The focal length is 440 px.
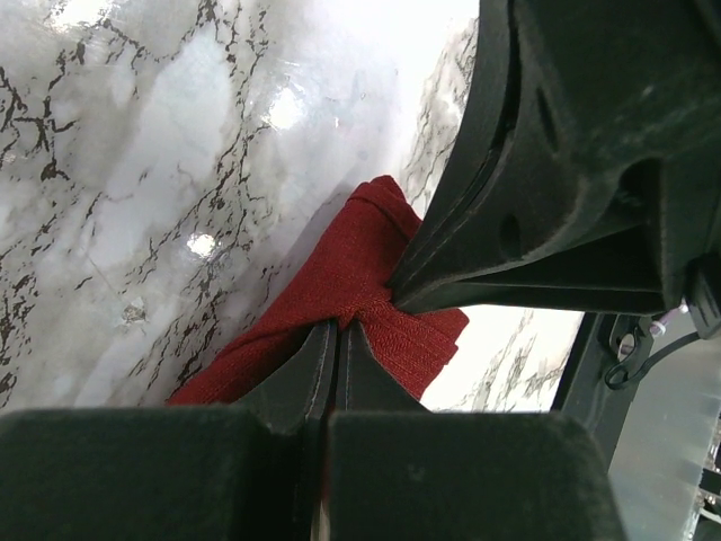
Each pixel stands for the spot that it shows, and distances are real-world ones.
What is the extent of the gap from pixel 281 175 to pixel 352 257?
3.8 centimetres

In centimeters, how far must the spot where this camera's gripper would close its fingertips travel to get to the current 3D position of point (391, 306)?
1.8

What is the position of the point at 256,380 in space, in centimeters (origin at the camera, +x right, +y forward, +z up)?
(-3.2, 13.3, -3.2)

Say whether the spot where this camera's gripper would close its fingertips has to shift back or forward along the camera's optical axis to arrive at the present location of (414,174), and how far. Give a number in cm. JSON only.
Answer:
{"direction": "forward", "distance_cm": 4.4}

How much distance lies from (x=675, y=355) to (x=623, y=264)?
49.2 cm

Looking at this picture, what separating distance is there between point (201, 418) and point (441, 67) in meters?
0.198

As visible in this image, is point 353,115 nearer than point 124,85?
No

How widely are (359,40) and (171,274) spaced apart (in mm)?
110

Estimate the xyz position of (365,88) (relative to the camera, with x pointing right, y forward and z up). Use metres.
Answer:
(0.001, 0.170, 0.072)

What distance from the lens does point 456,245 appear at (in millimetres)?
102

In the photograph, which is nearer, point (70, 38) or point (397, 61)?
point (70, 38)

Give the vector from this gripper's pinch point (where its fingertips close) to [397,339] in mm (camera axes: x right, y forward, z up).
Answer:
(19, 15, -5)

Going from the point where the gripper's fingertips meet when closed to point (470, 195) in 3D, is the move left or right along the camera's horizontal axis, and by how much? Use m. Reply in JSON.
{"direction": "right", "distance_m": 0.030}

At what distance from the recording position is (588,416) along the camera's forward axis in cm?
35.7

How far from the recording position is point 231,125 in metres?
0.139

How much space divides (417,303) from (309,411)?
0.231 feet

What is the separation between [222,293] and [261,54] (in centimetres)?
7.9

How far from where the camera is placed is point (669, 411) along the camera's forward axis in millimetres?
503

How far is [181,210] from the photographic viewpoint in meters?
0.132

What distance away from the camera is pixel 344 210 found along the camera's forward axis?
156mm

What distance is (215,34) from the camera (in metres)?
0.132

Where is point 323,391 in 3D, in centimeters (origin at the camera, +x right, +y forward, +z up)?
(-0.8, 8.6, -2.3)

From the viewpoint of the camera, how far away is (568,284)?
0.106m

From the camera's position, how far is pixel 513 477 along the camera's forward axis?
3.1cm

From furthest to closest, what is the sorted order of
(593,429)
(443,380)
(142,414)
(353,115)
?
(593,429), (443,380), (353,115), (142,414)

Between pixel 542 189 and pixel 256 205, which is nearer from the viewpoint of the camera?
pixel 542 189

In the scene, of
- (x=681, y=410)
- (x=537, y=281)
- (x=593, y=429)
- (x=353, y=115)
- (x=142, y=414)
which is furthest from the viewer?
(x=681, y=410)
